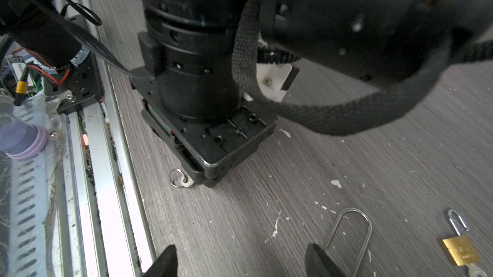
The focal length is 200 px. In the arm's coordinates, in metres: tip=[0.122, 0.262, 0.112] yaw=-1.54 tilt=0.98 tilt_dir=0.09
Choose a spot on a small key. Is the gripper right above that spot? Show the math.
Small key: at (182, 179)
Going straight down, the gripper lands at: (251, 256)
Error right in the picture ≈ -0.074 m
Error up in the picture ≈ 0.072 m
Picture right, in the arm's axes = (cos(yaw), sin(yaw)) = (cos(-1.54), sin(-1.54)) = (0.031, -1.000)
Picture up, in the arm's axes = (-sin(yaw), cos(yaw)) = (1.000, 0.031)
Move = error right × picture right + error up × picture up = -0.074 × (0.031, -1.000) + 0.072 × (1.000, 0.031) = (0.070, 0.076) m
New position = tip + move = (0.122, 0.262) + (0.070, 0.076) = (0.192, 0.338) m
Distance to move = √(0.070² + 0.076²) = 0.103 m
Lined up (within 0.02 m)? 0.103 ≥ 0.02, so no
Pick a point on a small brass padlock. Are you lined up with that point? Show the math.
Small brass padlock: at (459, 249)
Going straight down, the gripper lands at: (251, 256)
Error right in the picture ≈ 0.180 m
Error up in the picture ≈ 0.002 m
Picture right, in the arm's axes = (cos(yaw), sin(yaw)) = (cos(-1.54), sin(-1.54)) = (0.031, -1.000)
Picture up, in the arm's axes = (-sin(yaw), cos(yaw)) = (1.000, 0.031)
Move = error right × picture right + error up × picture up = 0.180 × (0.031, -1.000) + 0.002 × (1.000, 0.031) = (0.008, -0.180) m
New position = tip + move = (0.122, 0.262) + (0.008, -0.180) = (0.130, 0.082) m
Distance to move = √(0.008² + (-0.180)²) = 0.180 m
Lined up (within 0.02 m)? 0.180 ≥ 0.02, so no
